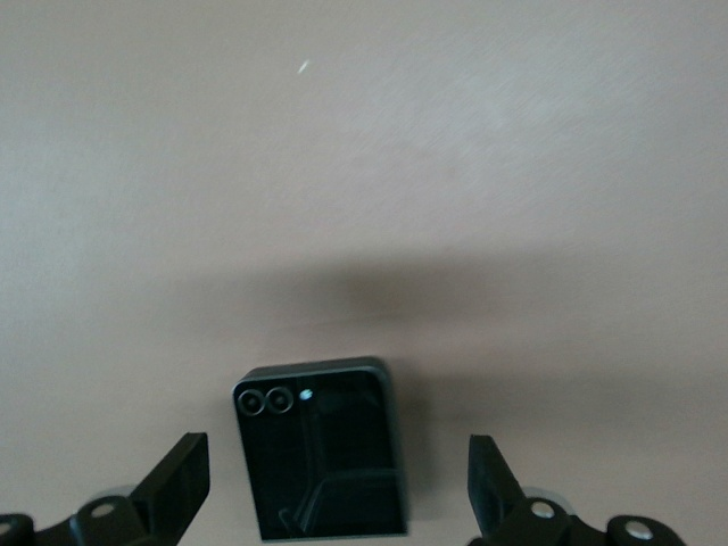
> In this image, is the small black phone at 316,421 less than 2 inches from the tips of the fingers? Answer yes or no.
Yes
